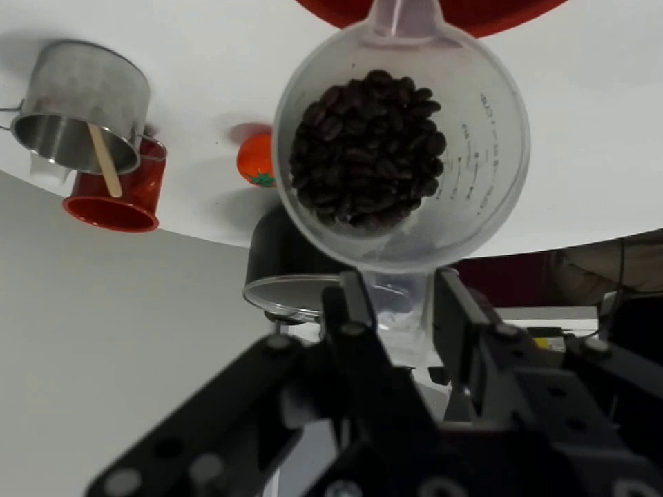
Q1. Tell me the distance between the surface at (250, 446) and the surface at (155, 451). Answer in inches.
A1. approx 0.7 in

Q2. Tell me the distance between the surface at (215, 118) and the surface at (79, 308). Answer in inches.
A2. approx 20.8 in

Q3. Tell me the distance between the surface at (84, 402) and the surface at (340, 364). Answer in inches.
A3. approx 33.1 in

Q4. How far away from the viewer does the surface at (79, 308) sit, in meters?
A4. That's 0.812 m.

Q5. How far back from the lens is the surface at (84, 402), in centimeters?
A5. About 81.0 cm.

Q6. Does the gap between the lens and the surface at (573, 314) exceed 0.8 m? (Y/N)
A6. Y

